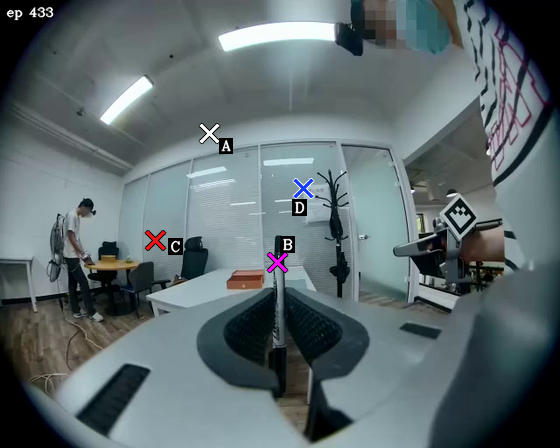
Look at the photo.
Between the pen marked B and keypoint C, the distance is 257 cm.
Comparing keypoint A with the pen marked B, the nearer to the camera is the pen marked B.
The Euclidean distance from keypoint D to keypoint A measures 185 cm.
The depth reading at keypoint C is 169 cm.
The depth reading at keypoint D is 159 cm.
